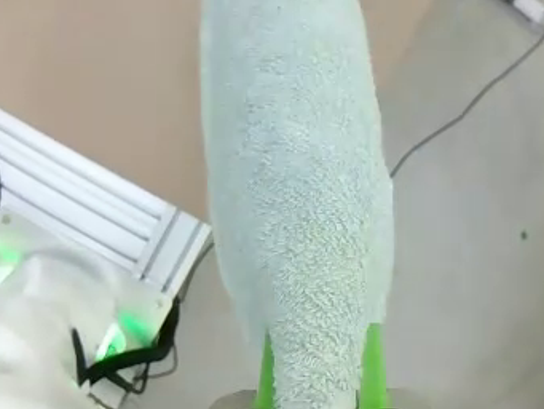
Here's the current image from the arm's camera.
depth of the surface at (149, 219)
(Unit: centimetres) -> 68.3cm
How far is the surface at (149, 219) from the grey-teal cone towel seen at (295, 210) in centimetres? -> 55.9cm
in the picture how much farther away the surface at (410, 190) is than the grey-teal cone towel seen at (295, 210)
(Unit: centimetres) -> 137.1cm
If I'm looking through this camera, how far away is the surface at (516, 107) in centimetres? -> 153.0cm
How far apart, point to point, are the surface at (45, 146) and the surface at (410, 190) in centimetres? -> 107.3cm
